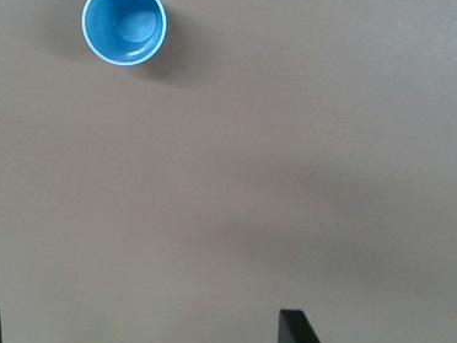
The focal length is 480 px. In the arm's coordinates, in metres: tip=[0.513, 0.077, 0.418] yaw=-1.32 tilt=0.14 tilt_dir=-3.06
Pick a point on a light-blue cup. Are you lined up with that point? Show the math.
Light-blue cup: pixel (124, 17)
Spot straight below the gripper: (170, 107)
Gap right in the picture ≈ -0.051 m
Gap up in the picture ≈ 0.104 m
Picture right, in the arm's axes = (cos(yaw), sin(yaw)) = (cos(-1.32), sin(-1.32)) = (0.248, -0.969)
Picture up, in the arm's axes = (-sin(yaw), cos(yaw)) = (0.969, 0.248)
Move = gap right · picture right + gap up · picture up = -0.051 · (0.248, -0.969) + 0.104 · (0.969, 0.248) = (0.088, 0.075) m
New position = tip + move = (0.513, 0.077) + (0.088, 0.075) = (0.601, 0.152) m
Distance to move = √(0.088² + 0.075²) = 0.116 m
Lined up (within 0.02 m)? 0.116 ≥ 0.02, so no
